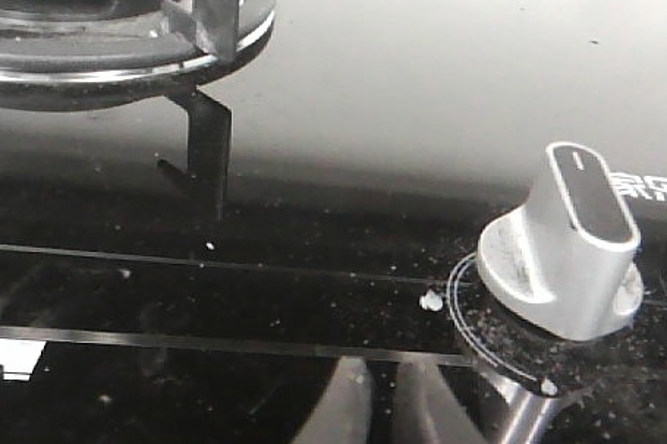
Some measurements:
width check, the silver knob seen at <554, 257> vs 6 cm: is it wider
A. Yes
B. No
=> B.
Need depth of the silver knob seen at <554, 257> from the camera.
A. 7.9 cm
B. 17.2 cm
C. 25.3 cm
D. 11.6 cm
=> B.
